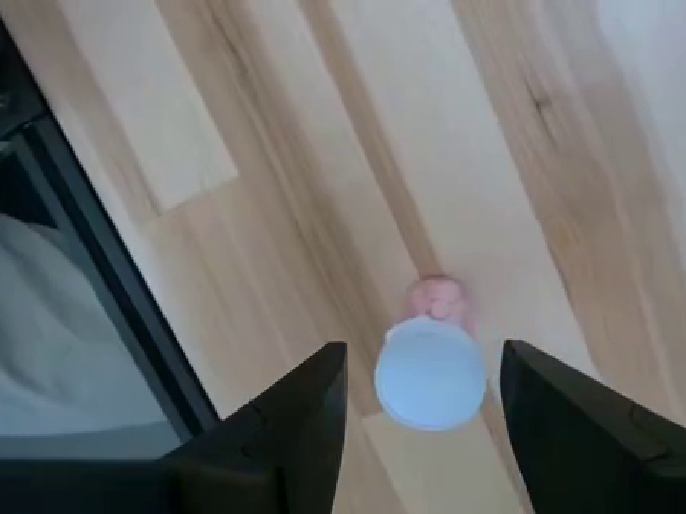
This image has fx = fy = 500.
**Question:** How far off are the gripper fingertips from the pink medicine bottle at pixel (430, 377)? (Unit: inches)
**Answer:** Approximately 0.2 inches.

